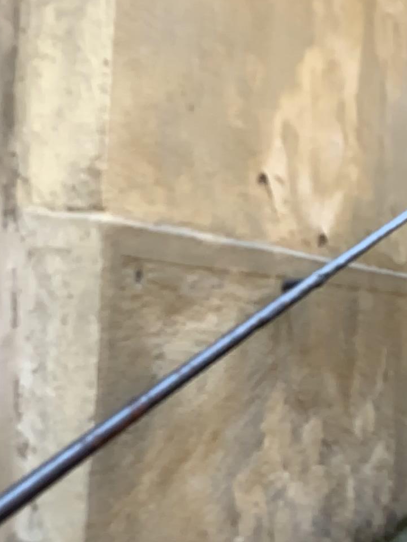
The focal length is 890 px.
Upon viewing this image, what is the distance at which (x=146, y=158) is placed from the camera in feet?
4.76

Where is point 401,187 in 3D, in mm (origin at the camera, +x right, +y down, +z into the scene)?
(651, -274, 2918)

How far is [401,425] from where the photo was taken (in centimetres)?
284

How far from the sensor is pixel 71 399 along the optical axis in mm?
1291

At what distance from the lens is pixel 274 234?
193cm

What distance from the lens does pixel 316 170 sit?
2169 millimetres

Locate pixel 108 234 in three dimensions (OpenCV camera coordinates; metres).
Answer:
(-0.14, -0.05, 1.32)

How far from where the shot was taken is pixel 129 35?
55.4 inches

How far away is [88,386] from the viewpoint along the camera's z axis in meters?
1.29

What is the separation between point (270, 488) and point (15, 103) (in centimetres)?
96

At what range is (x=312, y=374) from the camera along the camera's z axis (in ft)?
6.86

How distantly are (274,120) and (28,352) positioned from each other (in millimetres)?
861

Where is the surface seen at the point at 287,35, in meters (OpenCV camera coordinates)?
(0.19, -0.54, 2.00)

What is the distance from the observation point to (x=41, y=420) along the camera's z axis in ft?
4.32
